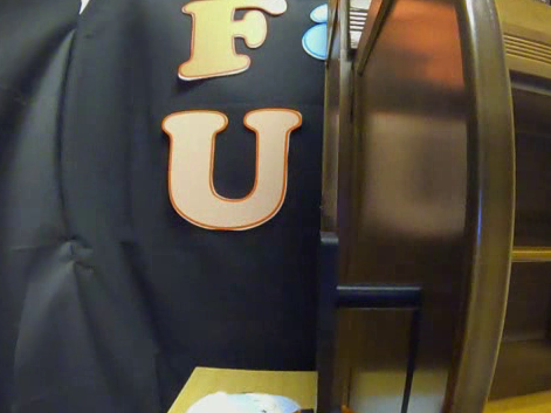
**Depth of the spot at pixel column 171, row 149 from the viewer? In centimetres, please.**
roughly 89.7 centimeters

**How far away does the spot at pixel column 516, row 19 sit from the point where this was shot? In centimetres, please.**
roughly 35.1 centimeters

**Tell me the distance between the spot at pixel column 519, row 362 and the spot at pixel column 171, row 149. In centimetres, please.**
roughly 96.2 centimeters

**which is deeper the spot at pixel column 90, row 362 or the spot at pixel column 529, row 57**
the spot at pixel column 90, row 362

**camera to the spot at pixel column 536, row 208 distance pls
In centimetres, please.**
roughly 66.5 centimeters

